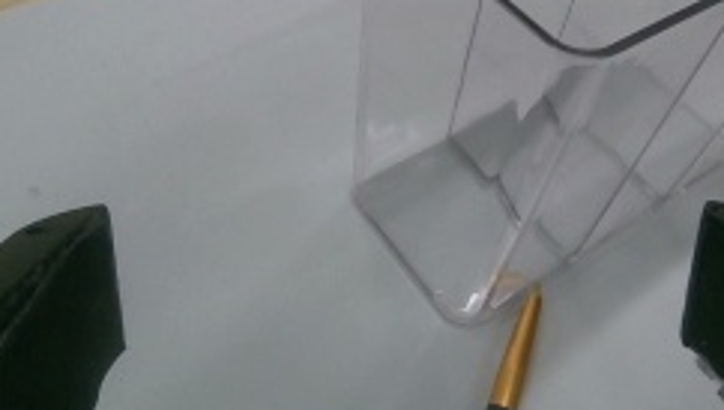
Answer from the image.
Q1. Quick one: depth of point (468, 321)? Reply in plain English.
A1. The camera is 18.1 cm from point (468, 321).

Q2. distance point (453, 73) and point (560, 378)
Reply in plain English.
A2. Roughly 9.3 cm.

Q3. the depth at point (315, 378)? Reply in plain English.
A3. The depth is 17.0 cm.

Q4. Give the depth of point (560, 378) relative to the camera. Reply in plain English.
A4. That's 17.5 cm.

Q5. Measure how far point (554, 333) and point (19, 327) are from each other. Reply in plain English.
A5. That's roughly 14.8 cm.

